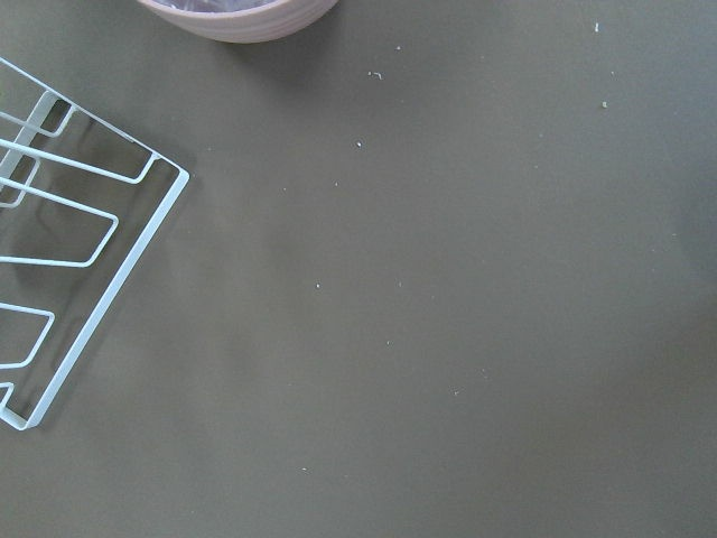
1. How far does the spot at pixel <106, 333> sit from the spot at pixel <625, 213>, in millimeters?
Just about 386 mm.
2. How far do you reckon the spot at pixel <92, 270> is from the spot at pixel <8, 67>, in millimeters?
About 178 mm.
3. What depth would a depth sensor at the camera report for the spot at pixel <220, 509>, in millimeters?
The spot at pixel <220, 509> sits about 370 mm away.
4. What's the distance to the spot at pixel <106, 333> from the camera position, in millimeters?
386 mm or so.
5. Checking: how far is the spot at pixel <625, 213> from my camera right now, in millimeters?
Estimated at 370 mm.
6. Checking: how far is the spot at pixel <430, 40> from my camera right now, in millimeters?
The spot at pixel <430, 40> sits about 389 mm away.
